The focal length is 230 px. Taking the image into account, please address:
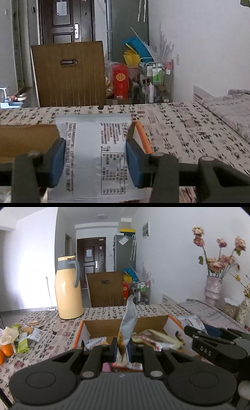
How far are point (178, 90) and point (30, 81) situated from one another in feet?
8.474

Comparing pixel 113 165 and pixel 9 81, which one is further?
pixel 9 81

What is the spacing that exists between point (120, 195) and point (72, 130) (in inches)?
1.88

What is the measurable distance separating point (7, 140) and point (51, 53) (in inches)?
33.68

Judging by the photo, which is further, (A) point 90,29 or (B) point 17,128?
(A) point 90,29

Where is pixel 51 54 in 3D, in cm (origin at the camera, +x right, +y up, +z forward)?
(-38.3, 24.8, 115.5)

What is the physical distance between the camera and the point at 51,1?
4.315 m

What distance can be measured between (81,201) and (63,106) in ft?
3.727

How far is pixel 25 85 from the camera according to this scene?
11.723 ft

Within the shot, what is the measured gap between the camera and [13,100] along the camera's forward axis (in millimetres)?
2790

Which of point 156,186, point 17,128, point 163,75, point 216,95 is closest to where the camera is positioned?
point 156,186

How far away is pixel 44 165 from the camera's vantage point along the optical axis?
91mm

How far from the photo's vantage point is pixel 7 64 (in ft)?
9.601

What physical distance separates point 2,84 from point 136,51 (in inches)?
70.79

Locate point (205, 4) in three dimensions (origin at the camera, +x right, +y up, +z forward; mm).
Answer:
(517, 595, 1294)

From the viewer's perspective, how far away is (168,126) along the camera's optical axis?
549 millimetres

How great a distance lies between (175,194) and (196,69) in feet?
5.181

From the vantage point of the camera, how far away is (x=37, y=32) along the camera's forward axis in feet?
13.867

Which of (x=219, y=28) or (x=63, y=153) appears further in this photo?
(x=219, y=28)

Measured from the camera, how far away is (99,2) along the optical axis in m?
4.420

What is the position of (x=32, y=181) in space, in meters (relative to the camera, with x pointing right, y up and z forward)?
(-0.030, -0.027, 0.071)

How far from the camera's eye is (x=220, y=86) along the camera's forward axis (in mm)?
1232

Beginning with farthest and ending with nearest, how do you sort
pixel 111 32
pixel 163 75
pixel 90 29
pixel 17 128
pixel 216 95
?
pixel 90 29 → pixel 111 32 → pixel 163 75 → pixel 216 95 → pixel 17 128
